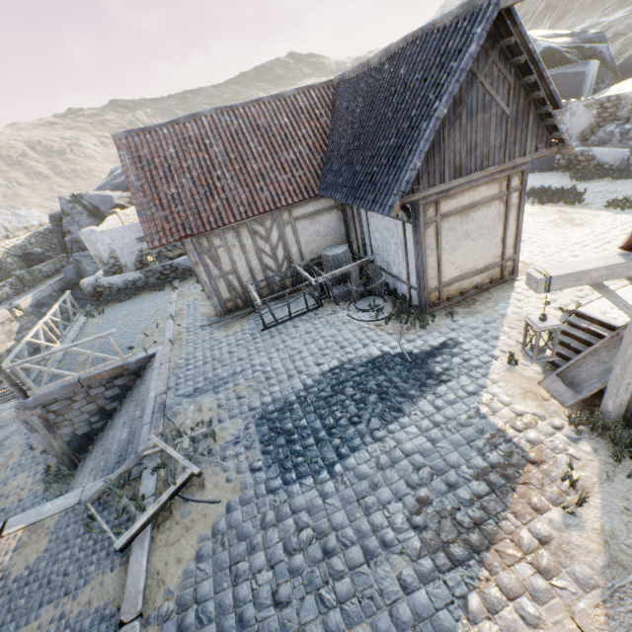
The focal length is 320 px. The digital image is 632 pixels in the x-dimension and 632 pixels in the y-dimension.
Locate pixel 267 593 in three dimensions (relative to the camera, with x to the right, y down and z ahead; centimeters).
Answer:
(-63, 357, 406)

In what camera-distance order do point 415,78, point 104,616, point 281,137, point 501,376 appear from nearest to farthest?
1. point 104,616
2. point 501,376
3. point 415,78
4. point 281,137

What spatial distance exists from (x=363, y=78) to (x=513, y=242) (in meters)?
6.38

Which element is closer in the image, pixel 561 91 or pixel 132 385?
pixel 132 385

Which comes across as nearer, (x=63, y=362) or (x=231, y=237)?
(x=231, y=237)

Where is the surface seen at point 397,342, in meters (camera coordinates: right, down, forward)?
(1.98, 0.64, 7.69)

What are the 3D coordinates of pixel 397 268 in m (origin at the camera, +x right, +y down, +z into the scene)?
(2.29, -1.34, 8.87)

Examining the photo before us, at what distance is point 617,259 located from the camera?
11.3 feet

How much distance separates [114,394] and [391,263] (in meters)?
9.74

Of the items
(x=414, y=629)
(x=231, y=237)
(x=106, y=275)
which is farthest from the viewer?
(x=106, y=275)

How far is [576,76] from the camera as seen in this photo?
16781 mm

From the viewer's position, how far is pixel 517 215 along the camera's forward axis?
7965 millimetres

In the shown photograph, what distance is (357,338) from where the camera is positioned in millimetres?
8195

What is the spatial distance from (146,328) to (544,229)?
576 inches

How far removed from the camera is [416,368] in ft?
22.3

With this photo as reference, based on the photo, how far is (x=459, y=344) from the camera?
23.4 feet

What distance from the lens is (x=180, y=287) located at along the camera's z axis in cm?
1457

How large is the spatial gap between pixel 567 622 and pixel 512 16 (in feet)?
28.7

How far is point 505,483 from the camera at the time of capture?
4508 mm

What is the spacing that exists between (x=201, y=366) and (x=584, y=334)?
8.69 meters

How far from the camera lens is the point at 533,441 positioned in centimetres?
491

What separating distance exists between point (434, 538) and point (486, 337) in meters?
4.47
